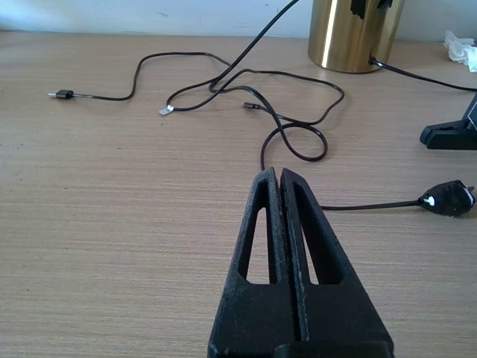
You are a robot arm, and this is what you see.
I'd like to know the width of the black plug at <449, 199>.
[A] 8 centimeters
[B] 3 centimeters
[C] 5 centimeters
B
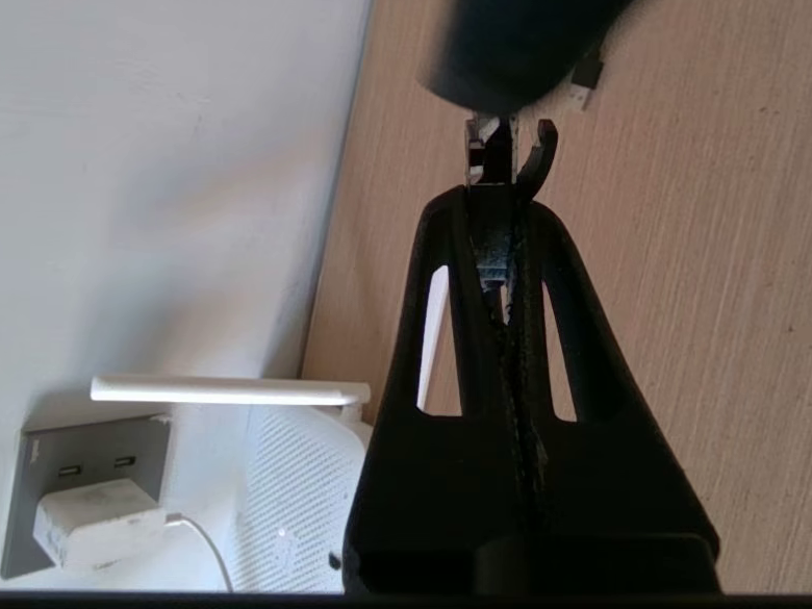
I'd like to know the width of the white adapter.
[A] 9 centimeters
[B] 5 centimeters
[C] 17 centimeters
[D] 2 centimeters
B
